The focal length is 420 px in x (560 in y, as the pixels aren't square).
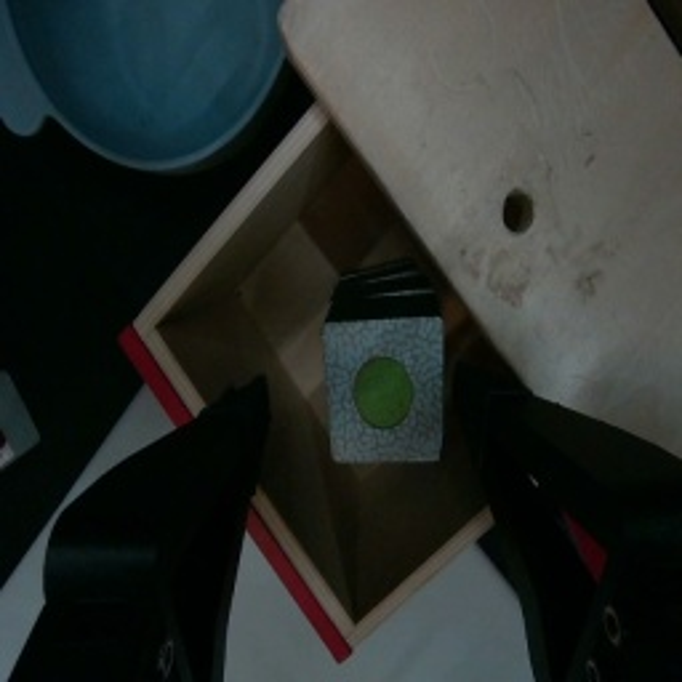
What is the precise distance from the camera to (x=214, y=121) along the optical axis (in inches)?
8.72

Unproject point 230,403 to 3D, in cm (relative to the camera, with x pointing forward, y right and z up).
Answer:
(11.7, -3.2, -1.3)

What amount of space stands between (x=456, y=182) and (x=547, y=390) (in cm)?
5.2

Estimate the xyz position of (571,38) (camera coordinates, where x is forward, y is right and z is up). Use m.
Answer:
(0.109, 0.060, 0.060)

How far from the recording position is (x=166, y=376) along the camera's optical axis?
0.454 feet

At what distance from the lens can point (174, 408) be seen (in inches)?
5.45

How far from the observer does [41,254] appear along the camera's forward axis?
23.3 cm

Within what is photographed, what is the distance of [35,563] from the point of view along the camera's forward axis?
9.93 inches

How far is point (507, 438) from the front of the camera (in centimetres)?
11.1

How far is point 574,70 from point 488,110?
2.3 centimetres

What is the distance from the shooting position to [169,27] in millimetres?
219

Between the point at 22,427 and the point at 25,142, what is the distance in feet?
0.395

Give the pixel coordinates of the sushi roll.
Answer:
(387, 395)

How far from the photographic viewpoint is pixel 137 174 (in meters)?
0.227

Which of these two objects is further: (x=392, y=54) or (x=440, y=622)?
(x=440, y=622)

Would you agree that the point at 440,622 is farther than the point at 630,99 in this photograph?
Yes

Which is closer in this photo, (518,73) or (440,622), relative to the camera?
(518,73)

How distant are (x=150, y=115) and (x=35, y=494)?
0.181 metres
